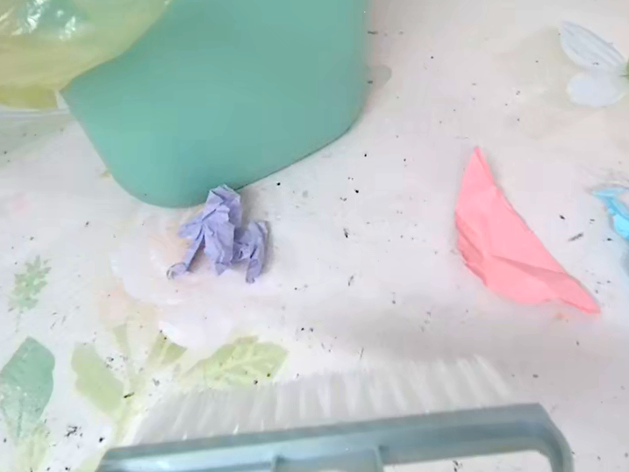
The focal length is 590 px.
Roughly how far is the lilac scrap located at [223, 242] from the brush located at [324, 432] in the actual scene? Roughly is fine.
~241 mm.
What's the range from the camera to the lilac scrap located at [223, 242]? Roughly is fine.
~339 mm.
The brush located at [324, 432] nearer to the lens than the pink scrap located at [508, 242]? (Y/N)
Y.
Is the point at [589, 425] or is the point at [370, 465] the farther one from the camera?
The point at [589, 425].
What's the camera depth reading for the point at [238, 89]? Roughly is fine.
~316 mm.
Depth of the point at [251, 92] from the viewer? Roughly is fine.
~322 mm.
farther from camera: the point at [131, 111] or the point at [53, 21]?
The point at [131, 111].
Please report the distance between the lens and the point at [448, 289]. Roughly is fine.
~332 mm.
